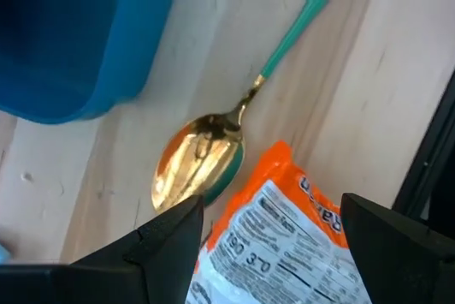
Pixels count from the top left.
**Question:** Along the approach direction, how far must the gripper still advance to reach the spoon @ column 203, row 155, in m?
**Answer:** Estimated 0.04 m.

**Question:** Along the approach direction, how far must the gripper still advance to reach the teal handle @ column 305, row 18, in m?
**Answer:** Estimated 0.07 m.

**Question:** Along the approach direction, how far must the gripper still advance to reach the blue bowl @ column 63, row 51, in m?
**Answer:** Estimated 0.07 m.

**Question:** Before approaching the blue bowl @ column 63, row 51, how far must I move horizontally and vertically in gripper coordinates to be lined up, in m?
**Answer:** Move 0.11 m to the left and 0.06 m up.

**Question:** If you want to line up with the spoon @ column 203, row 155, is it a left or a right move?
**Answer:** Left, I think.

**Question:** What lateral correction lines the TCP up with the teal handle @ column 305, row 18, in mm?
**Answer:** Should be 22 mm to the right.

